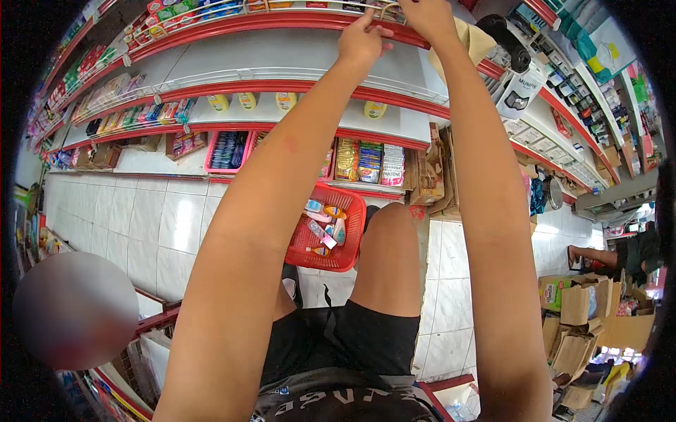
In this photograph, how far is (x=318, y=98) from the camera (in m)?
0.205

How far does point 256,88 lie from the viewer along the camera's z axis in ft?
1.452

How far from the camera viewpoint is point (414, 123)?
69.4cm

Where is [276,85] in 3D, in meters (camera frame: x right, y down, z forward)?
(-0.160, -0.310, 0.441)

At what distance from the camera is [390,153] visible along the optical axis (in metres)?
0.903

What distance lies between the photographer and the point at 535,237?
117.1 cm

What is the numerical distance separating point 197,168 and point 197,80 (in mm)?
537

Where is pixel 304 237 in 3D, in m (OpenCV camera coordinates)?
(-0.167, 0.110, 0.938)

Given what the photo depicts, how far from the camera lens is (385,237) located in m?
0.407

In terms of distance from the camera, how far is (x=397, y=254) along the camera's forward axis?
0.394m

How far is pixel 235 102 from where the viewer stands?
62.1 cm

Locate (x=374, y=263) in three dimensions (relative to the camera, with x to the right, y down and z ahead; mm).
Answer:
(61, 98, 407)

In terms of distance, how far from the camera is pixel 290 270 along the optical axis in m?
0.873

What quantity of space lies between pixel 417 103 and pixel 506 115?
313 millimetres
